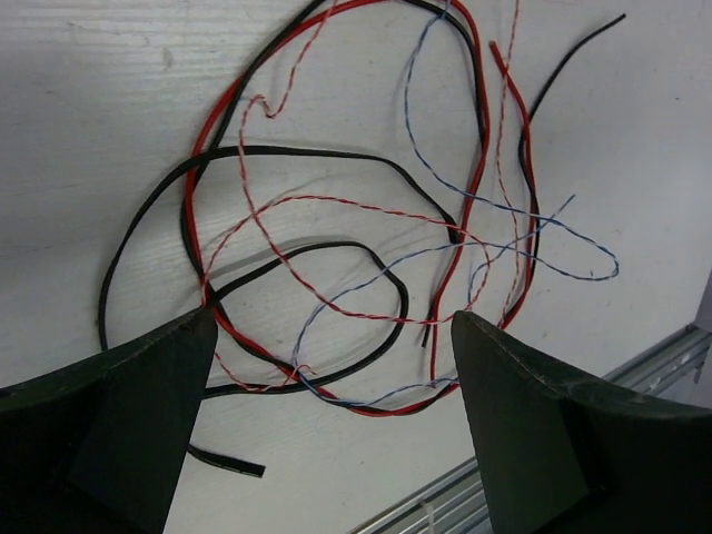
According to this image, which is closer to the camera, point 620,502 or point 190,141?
point 620,502

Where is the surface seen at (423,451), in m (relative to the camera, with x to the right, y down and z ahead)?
(0.064, 0.152, 0.367)

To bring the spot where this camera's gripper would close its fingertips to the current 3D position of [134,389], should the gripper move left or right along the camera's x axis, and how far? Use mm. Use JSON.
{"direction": "left", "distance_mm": 42}

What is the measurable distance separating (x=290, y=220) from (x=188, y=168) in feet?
0.192

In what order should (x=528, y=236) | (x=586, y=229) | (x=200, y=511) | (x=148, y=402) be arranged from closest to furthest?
(x=148, y=402), (x=200, y=511), (x=528, y=236), (x=586, y=229)

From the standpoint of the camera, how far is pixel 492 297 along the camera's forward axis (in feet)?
1.118

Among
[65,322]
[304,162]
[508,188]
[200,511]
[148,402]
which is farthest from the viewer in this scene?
[508,188]

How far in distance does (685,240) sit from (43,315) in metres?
0.595

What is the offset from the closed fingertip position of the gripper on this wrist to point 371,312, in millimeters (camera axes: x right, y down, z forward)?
(20, 9, 131)

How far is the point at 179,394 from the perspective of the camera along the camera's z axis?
4.76 inches

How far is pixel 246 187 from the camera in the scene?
211mm

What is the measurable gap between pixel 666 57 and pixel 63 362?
466 mm

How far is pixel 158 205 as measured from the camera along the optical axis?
0.633 ft

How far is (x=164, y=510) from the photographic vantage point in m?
0.111

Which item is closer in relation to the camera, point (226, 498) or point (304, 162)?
point (304, 162)

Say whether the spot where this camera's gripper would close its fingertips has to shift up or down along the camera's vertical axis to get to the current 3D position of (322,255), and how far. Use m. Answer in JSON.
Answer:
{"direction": "up", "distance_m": 0.026}

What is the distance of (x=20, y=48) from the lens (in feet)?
0.498

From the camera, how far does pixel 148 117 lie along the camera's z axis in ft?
0.588

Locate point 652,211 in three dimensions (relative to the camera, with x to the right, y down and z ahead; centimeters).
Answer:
(29.9, -5.8, 42.4)

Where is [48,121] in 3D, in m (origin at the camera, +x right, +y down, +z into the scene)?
(-0.113, -0.056, 0.163)

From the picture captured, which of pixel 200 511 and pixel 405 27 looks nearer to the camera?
pixel 405 27

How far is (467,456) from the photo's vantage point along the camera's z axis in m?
0.407

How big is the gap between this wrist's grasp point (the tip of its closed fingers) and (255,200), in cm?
9.3

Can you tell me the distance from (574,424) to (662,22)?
39.4 centimetres

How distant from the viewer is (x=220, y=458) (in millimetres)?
258

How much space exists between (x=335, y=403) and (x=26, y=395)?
228 millimetres

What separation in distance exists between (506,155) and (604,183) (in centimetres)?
13.1
